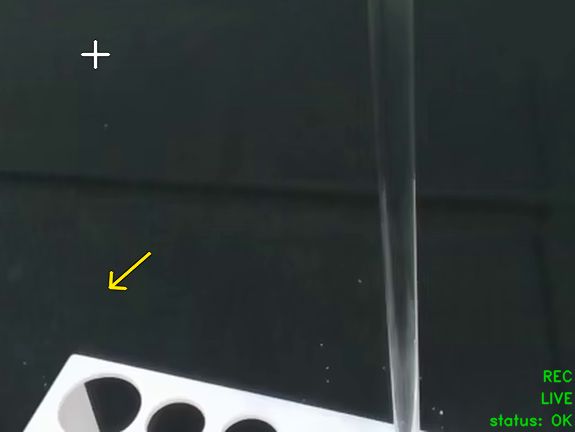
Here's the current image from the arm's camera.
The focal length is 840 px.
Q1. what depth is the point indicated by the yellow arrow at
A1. 48.9 cm

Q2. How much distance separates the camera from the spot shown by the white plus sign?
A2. 69.6 cm

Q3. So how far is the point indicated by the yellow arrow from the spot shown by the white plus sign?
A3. 27.7 cm

